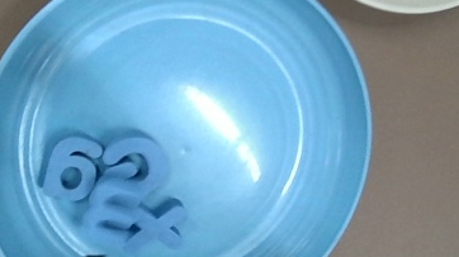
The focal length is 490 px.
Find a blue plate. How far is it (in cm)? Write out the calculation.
Position in the image: (202, 53)
Opposite edges: (2, 59), (343, 230)
Size in pixels = √((343 − 2)² + (230 − 59)²) = 381 px
Actual size ≈ 19.5 cm
Depth = focal length × actual size ÷ size in pixels = 490 × 19.5 ÷ 381 = 25.1 cm
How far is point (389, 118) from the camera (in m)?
0.30
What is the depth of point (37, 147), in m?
0.23
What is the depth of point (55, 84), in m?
0.23
